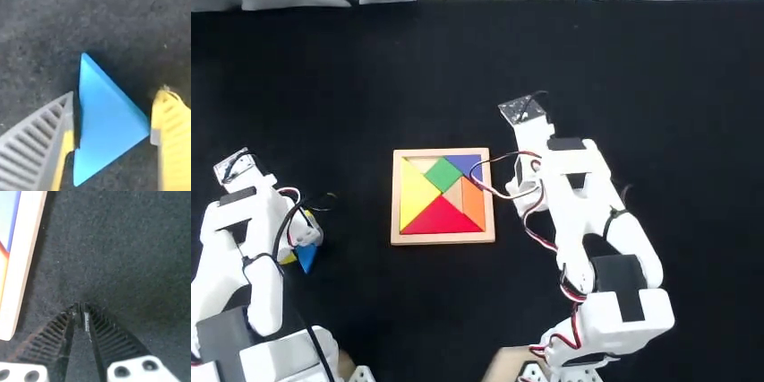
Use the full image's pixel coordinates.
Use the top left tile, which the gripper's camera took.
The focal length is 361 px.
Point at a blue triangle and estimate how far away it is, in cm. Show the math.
Location: (105, 118)
Edges: (80, 119), (149, 123)
Size in pixels = √((149 − 80)² + (123 − 119)²) = 69 px
True size ≈ 2.1 cm
Depth = focal length × true size ÷ size in pixels = 361 × 2.1 ÷ 69 = 11.0 cm
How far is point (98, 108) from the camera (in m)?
0.109
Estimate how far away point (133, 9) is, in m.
0.105
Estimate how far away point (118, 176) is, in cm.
13.0
